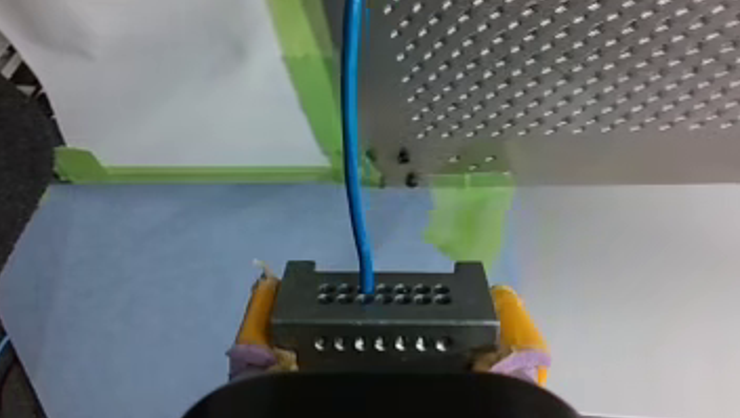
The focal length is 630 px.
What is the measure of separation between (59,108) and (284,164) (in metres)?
0.219

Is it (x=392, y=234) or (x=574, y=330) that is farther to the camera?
(x=574, y=330)

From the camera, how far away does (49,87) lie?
0.584 m

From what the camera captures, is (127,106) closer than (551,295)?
Yes

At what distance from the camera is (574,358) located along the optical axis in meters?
0.807

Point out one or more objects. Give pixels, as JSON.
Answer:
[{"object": "connector", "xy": [381, 305]}]

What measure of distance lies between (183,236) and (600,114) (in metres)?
0.491

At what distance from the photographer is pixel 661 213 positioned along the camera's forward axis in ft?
2.015

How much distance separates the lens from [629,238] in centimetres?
64.3

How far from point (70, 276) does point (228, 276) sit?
0.197 m

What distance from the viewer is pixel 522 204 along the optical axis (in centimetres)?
64.3

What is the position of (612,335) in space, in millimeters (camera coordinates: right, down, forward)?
(292, 152, 760)

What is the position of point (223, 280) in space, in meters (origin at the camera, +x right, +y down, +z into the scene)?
(-0.177, 0.087, 0.769)

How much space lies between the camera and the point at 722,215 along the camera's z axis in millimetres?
603

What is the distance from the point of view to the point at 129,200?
28.47 inches

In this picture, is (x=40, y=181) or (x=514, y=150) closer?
(x=514, y=150)

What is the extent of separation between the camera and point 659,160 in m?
0.486

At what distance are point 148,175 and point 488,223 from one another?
1.120 feet
